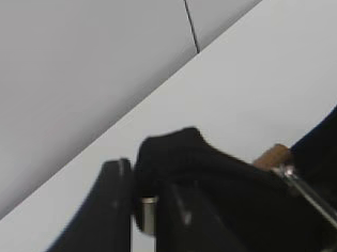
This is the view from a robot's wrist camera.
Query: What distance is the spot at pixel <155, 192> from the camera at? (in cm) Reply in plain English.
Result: Seen from the camera, the spot at pixel <155, 192> lies at a depth of 11.0 cm.
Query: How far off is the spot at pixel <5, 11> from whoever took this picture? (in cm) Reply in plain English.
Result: The camera sees the spot at pixel <5, 11> at a depth of 47.3 cm.
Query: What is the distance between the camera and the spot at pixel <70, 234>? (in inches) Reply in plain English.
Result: In this image, the depth of the spot at pixel <70, 234> is roughly 3.5 in.
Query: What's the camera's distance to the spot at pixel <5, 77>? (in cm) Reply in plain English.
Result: From the lens, the spot at pixel <5, 77> is about 49.9 cm away.
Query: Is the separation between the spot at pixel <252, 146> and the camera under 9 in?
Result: no
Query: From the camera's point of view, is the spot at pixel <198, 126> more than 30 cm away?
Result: yes
